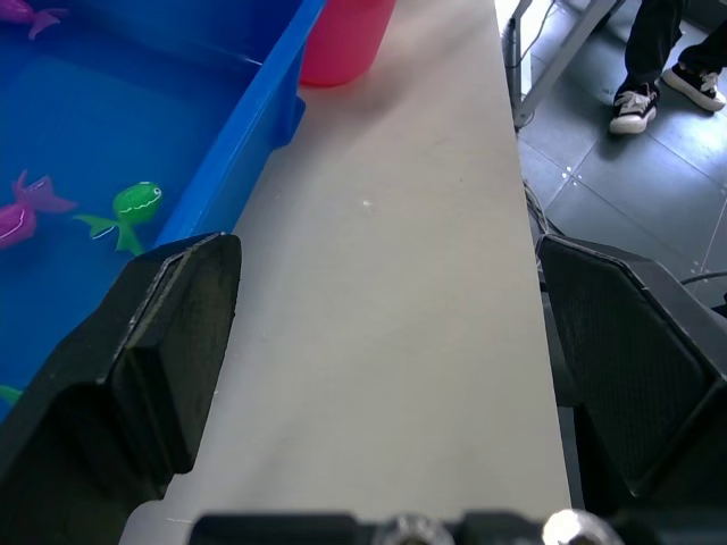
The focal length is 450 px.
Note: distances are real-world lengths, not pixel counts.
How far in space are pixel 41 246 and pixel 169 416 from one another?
0.16m

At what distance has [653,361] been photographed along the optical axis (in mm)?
63

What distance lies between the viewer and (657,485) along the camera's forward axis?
0.06 m

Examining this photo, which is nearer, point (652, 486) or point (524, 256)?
point (652, 486)

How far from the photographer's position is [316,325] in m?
0.21

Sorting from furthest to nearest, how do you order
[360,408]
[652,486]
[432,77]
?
[432,77]
[360,408]
[652,486]

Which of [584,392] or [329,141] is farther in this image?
[329,141]

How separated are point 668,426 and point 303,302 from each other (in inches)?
6.70

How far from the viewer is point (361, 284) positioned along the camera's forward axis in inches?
8.99

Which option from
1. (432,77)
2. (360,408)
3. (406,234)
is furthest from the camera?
(432,77)

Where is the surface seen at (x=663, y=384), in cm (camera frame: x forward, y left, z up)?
(6.1, -4.2, -1.6)

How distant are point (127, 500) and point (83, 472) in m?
0.01

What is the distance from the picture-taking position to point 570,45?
4.270 ft

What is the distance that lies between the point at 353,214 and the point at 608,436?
19.1cm

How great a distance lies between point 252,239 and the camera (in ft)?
0.73

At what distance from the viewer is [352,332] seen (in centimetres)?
21.4

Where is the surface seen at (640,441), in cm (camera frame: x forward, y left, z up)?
(6.6, -4.1, -2.5)

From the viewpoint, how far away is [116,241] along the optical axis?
191mm

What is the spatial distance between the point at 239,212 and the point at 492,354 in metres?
0.14

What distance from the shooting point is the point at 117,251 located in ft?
0.62

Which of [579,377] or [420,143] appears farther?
[420,143]

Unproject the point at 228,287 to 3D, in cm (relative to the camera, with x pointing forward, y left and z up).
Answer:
(9.1, 2.7, -0.3)

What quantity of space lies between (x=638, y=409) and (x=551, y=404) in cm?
16.4
